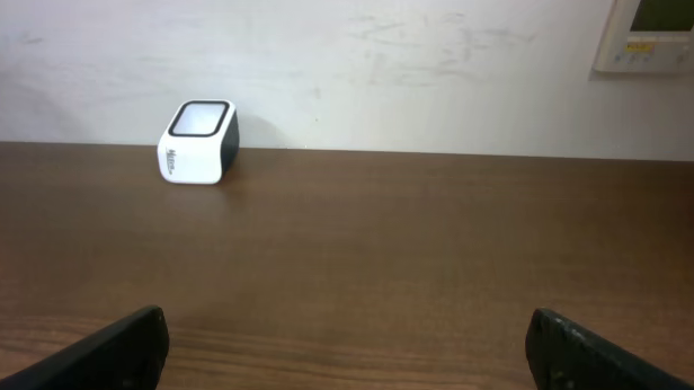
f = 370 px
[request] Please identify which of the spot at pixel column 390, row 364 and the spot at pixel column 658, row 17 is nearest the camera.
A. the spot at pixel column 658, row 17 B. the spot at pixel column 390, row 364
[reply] B
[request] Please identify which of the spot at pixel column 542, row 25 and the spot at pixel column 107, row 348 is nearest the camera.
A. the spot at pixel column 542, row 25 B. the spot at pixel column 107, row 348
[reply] B
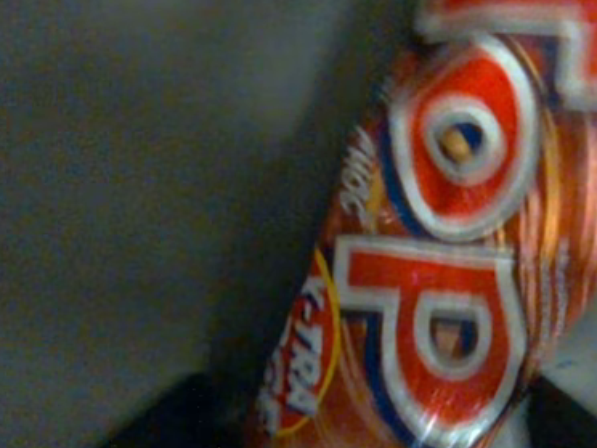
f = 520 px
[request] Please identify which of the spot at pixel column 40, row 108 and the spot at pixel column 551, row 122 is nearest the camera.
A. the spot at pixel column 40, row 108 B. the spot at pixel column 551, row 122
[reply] B
